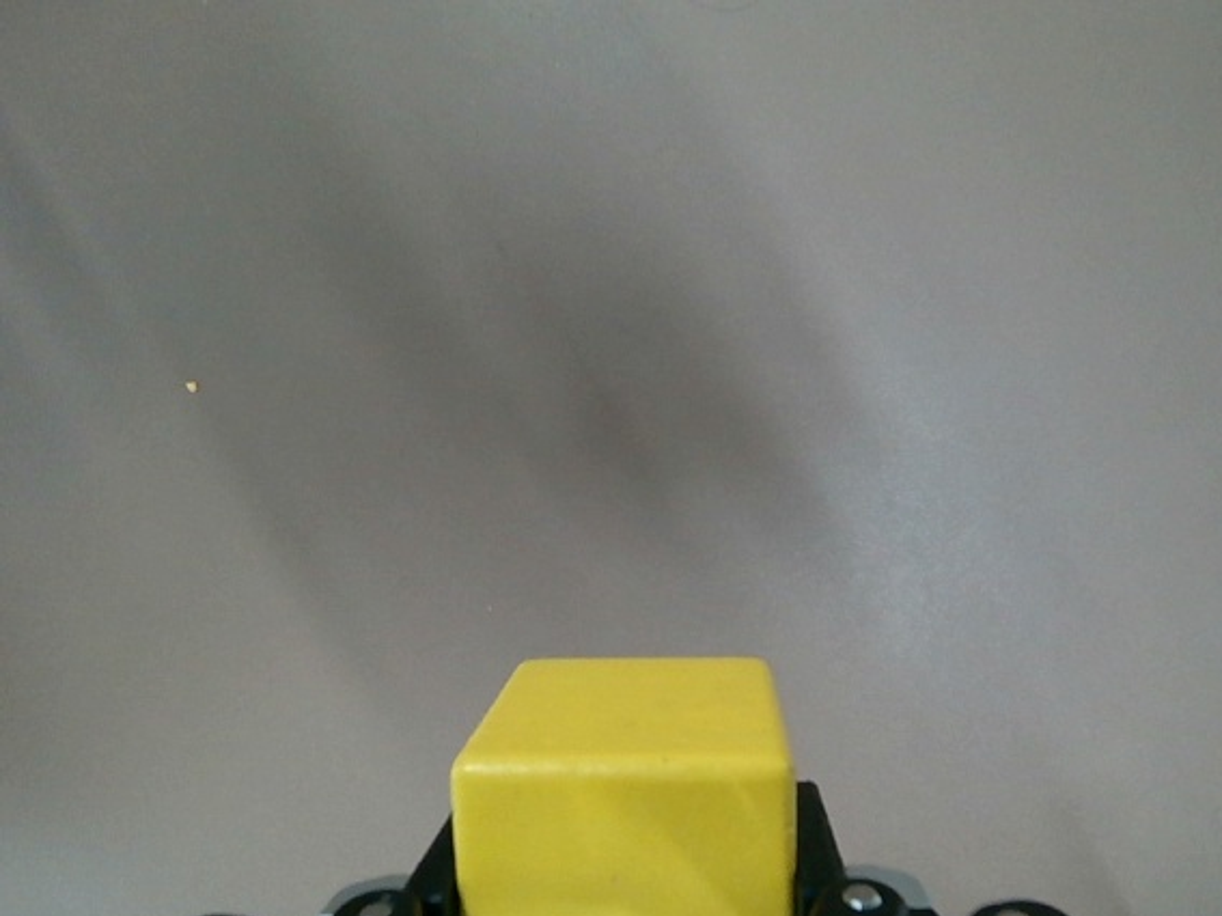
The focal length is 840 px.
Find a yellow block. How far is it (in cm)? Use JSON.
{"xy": [626, 787], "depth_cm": 12.3}
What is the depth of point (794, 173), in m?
0.356
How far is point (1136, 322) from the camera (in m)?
0.350
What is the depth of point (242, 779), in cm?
42.5
